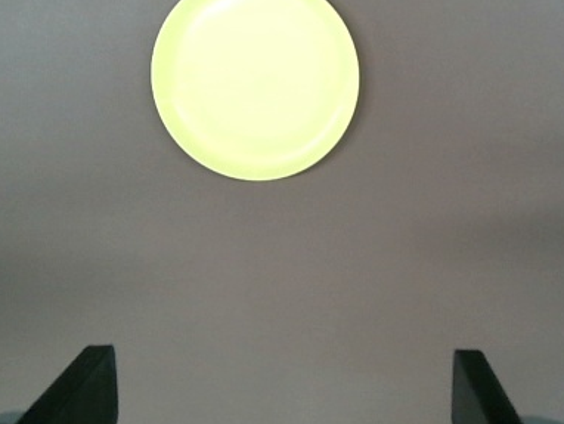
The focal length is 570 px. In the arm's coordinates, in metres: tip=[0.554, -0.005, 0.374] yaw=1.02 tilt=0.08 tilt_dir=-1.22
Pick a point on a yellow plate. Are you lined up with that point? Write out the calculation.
Yellow plate: pixel (254, 61)
Where the gripper would land: (332, 149)
Gap right in the picture: about -0.069 m
Gap up in the picture: about 0.081 m
Picture right, in the arm's axes = (cos(yaw), sin(yaw)) = (cos(1.02), sin(1.02)) = (0.523, 0.852)
Picture up, in the arm's axes = (-sin(yaw), cos(yaw)) = (-0.852, 0.523)
Move = gap right * picture right + gap up * picture up = -0.069 * (0.523, 0.852) + 0.081 * (-0.852, 0.523) = (-0.105, -0.016) m
Goal = tip + move = (0.554, -0.005) + (-0.105, -0.016) = (0.449, -0.021) m
Length of the move = sqrt((-0.105)^2 + (-0.016)^2) = 0.106 m
Lined up (within 0.02 m)? 0.106 >= 0.02, so no
